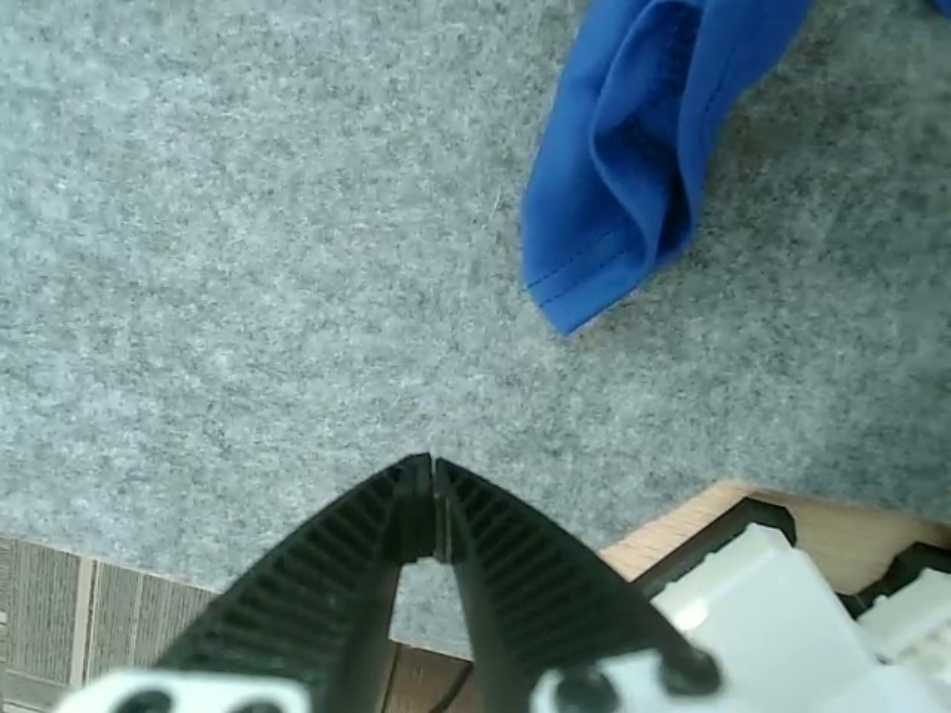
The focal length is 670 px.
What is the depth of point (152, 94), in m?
0.177
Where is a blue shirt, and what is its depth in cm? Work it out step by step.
Location: (639, 150)
Edge pixels: (554, 99), (705, 177)
Apparent span = √((705 - 554)² + (177 - 99)²) = 170 px
Physical span ≈ 3.9 cm
Depth = focal length × physical span / apparent span = 670 × 3.9 / 170 = 15.4 cm
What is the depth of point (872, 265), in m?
0.178
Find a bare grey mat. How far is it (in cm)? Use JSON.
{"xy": [223, 223], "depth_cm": 18.7}
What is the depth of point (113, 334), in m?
0.200
